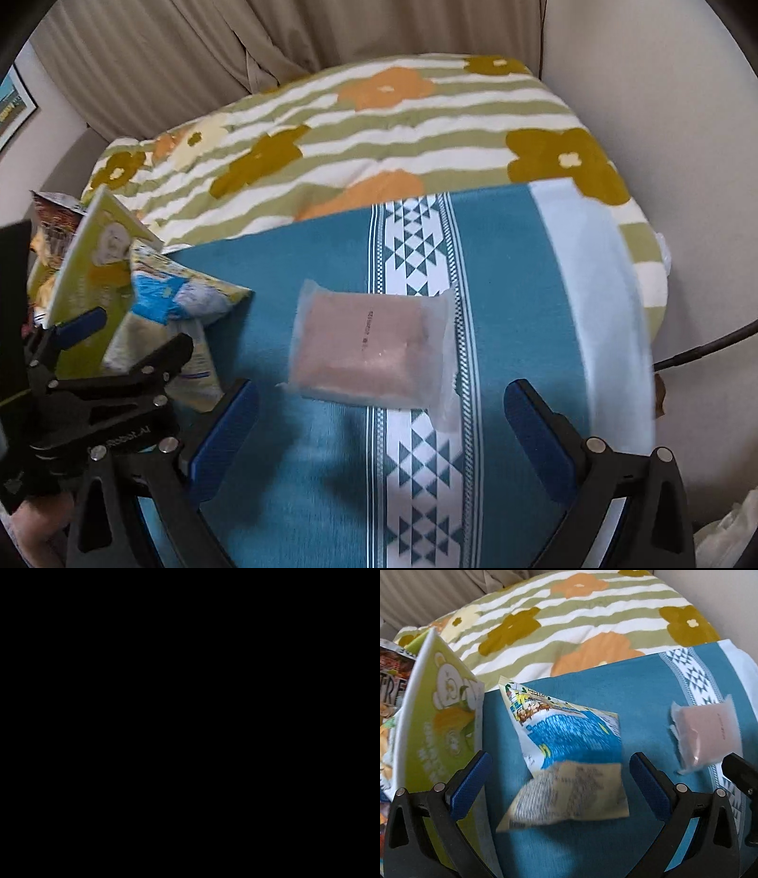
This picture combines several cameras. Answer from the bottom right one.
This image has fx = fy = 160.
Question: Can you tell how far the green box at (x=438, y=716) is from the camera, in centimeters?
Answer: 10.6 cm

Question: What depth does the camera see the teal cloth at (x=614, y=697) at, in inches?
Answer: 7.1 in

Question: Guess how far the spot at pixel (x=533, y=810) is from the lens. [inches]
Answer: 3.3 in

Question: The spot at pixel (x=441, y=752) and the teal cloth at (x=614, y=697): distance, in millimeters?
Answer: 182 mm

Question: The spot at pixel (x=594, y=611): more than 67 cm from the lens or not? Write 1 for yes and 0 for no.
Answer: 0

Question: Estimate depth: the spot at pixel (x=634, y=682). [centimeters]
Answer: 18.4 cm

